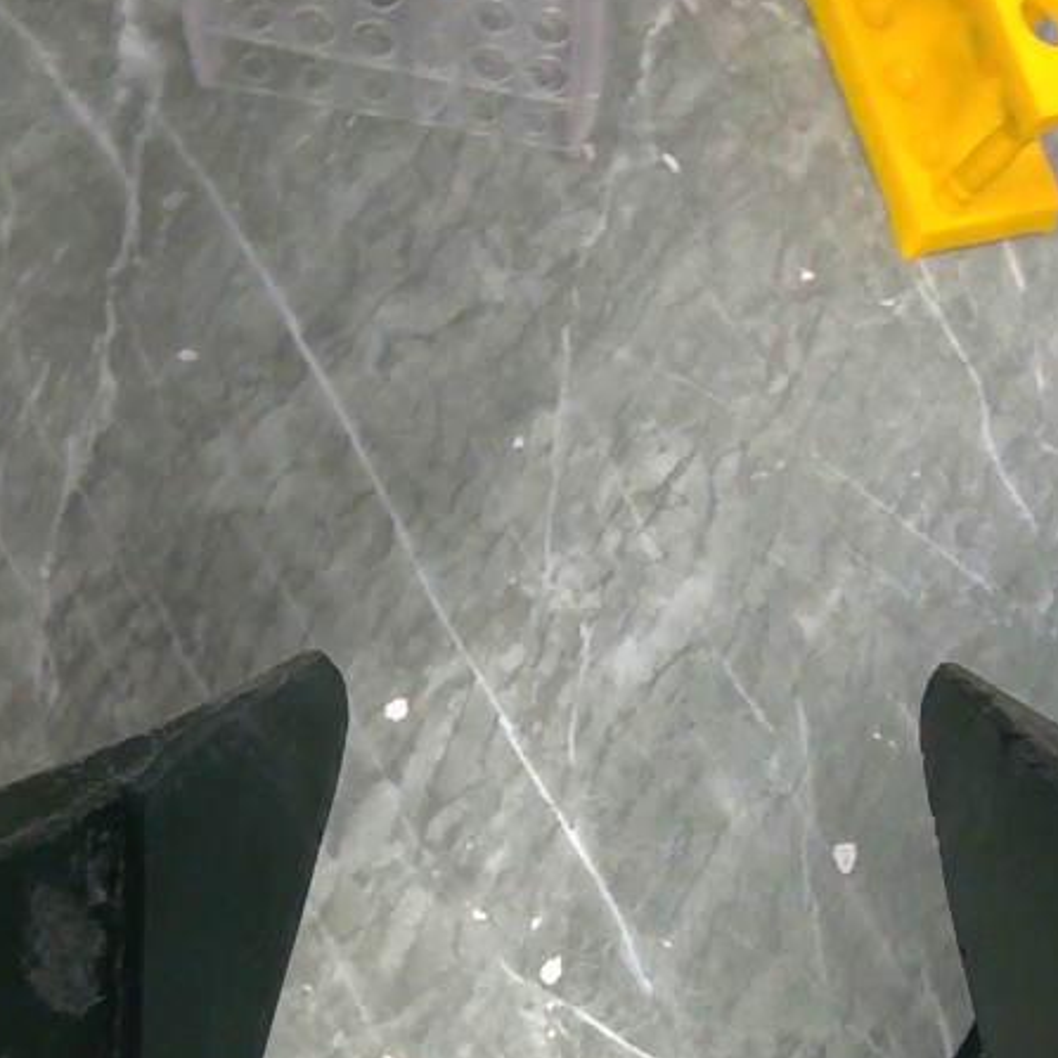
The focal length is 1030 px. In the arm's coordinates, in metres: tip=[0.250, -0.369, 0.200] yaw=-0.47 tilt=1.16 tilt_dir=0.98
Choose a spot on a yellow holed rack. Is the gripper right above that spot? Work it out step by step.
Yellow holed rack: at (1004, 41)
Going straight down, the gripper lands at: (483, 757)
Offset right in the picture ≈ 0.144 m
Offset up in the picture ≈ 0.228 m
Picture right, in the arm's axes = (cos(yaw), sin(yaw)) = (cos(-0.47), sin(-0.47)) = (0.892, -0.453)
Picture up, in the arm's axes = (-sin(yaw), cos(yaw)) = (0.453, 0.892)
Move = offset right * picture right + offset up * picture up = 0.144 * (0.892, -0.453) + 0.228 * (0.453, 0.892) = (0.232, 0.138) m
Target = tip + move = (0.250, -0.369) + (0.232, 0.138) = (0.482, -0.231) m
Distance to move = sqrt(0.232^2 + 0.138^2) = 0.270 m
Lined up (within 0.02 m)? 0.270 >= 0.02, so no
